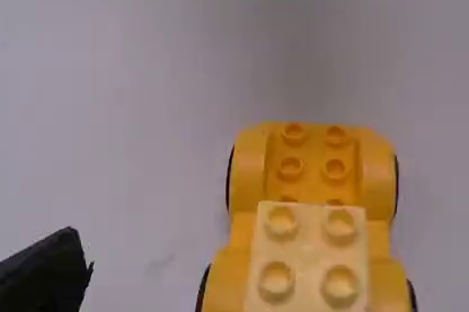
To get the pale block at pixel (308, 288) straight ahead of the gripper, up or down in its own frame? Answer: down
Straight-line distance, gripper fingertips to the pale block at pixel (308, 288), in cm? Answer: 2.2
